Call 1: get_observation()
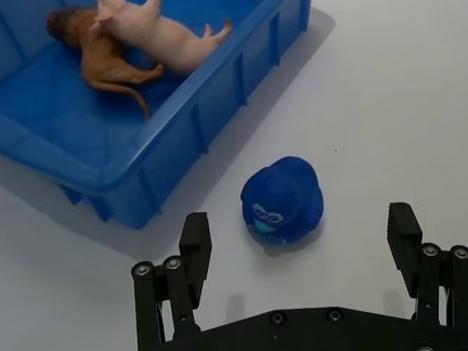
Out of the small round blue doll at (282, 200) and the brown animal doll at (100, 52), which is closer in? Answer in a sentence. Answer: The small round blue doll is in front.
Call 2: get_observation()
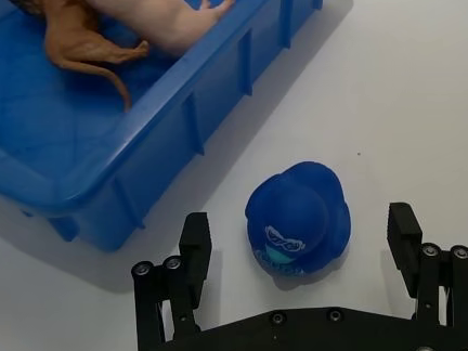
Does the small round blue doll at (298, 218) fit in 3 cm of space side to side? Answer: No
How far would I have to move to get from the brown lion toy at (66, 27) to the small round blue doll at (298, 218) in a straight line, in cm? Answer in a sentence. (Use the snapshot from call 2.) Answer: My estimate is 15.7 cm.
